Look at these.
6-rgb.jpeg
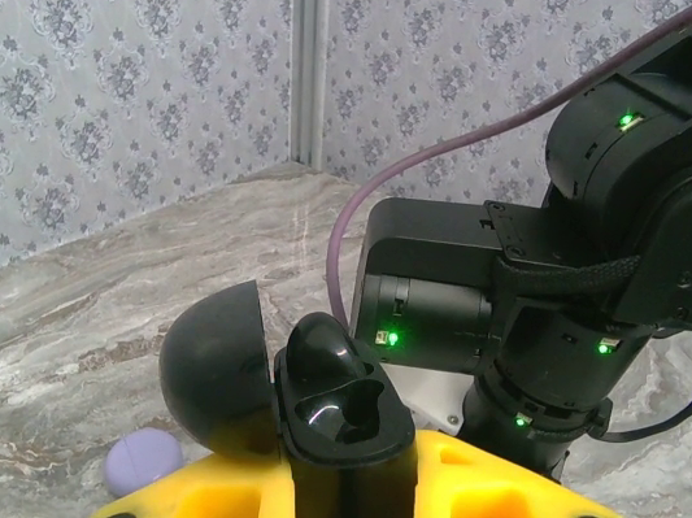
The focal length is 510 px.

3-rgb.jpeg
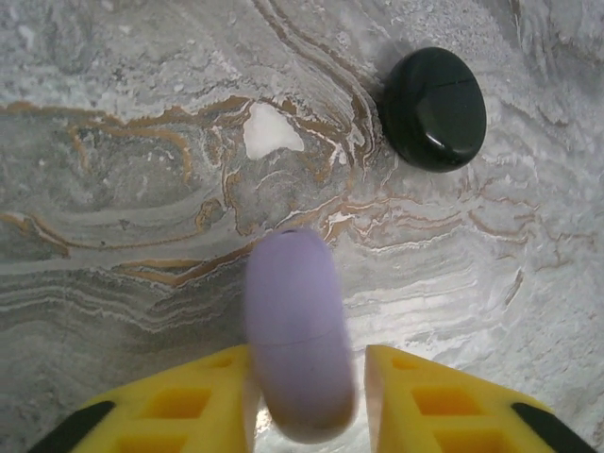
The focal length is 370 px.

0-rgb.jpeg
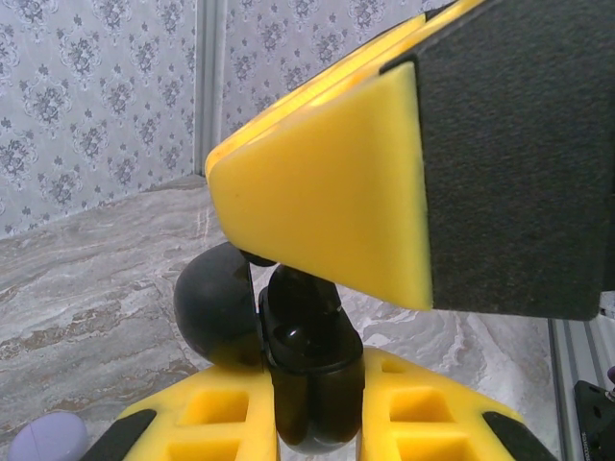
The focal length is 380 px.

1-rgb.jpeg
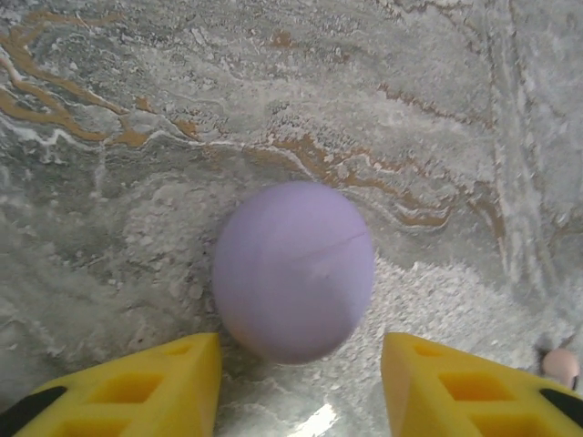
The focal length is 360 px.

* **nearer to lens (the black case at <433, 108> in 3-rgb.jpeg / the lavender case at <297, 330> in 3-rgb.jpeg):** lavender case
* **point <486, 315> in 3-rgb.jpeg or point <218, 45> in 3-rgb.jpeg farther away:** point <486, 315> in 3-rgb.jpeg
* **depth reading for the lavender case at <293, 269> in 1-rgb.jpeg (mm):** 92
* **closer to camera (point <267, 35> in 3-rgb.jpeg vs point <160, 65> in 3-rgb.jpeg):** point <160, 65> in 3-rgb.jpeg
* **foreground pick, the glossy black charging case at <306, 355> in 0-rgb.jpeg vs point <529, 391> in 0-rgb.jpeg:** glossy black charging case at <306, 355> in 0-rgb.jpeg
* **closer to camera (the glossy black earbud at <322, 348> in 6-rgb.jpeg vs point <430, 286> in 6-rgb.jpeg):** glossy black earbud at <322, 348> in 6-rgb.jpeg
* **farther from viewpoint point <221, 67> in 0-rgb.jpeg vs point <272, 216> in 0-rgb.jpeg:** point <221, 67> in 0-rgb.jpeg
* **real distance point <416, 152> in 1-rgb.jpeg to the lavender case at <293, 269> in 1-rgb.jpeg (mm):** 87
